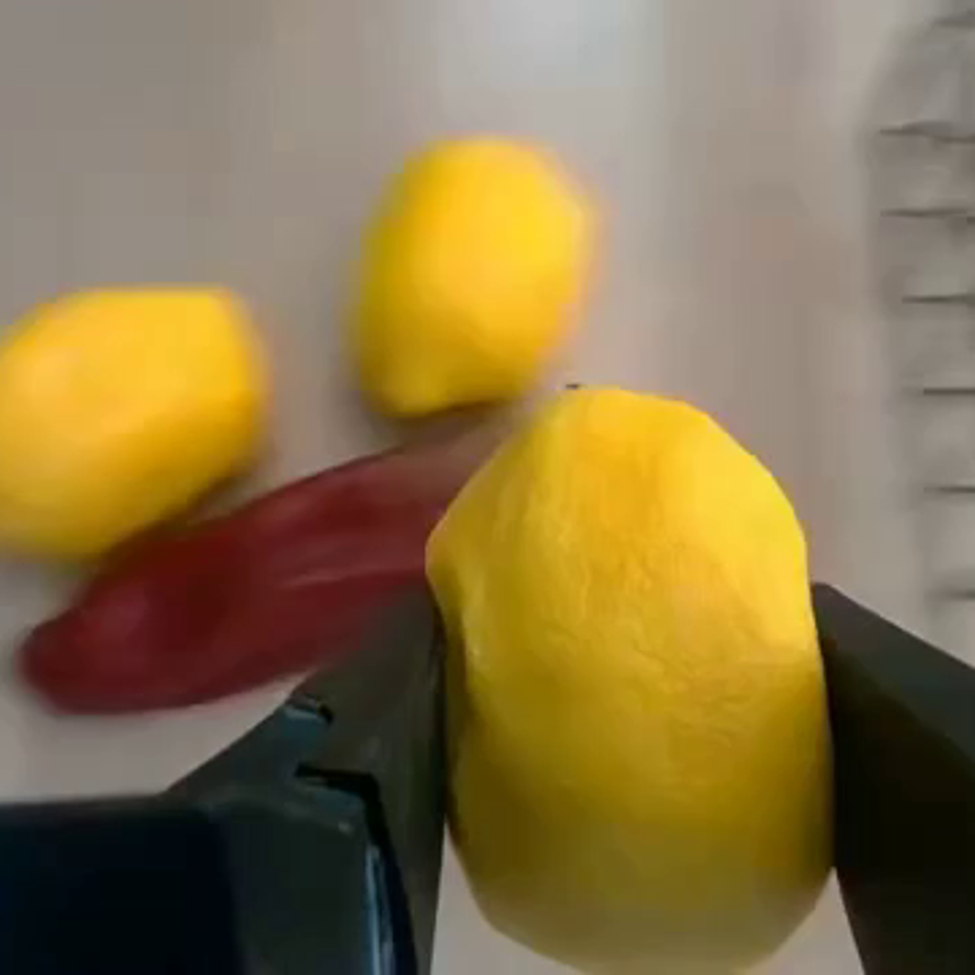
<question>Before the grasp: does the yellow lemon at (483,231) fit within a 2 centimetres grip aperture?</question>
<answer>no</answer>
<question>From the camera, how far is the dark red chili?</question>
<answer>Measured from the camera, the dark red chili is 17.4 centimetres away.</answer>
